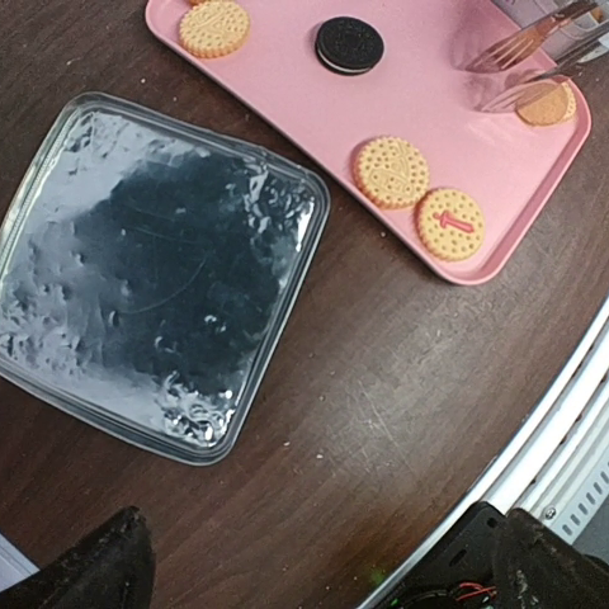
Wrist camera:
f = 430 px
The tan cookie @ (451, 225), compared to the black sandwich cookie @ (349, 47), appears on the right side in the image.
Considering only the image's vertical axis, the way the tan cookie @ (451, 225) lies from the black sandwich cookie @ (349, 47) is down.
